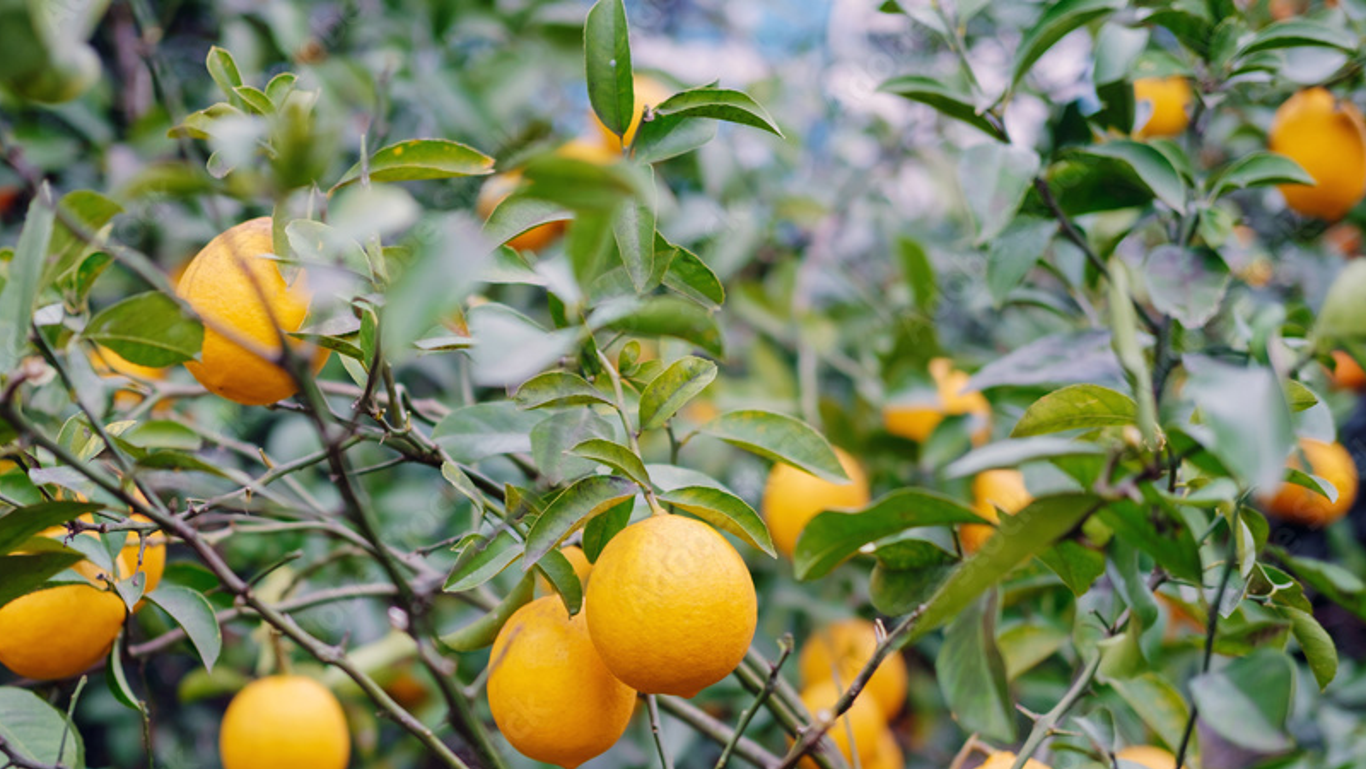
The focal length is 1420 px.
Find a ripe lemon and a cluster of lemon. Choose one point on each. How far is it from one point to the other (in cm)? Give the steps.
Ripe lemon: pixel (245, 315), depth ≈ 58.3 cm
Cluster of lemon: pixel (620, 639), depth ≈ 54.4 cm
Gap in the image plane ≈ 20.0 cm
Depth gap = 58.3 - 54.4 = 3.9 cm
Distance = √(gap in the image plane² + depth gap²) = √(20.0² + 3.9²) = 20.4 cm
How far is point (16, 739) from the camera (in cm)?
64.8
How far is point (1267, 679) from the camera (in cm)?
44.8
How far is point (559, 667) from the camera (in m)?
0.59
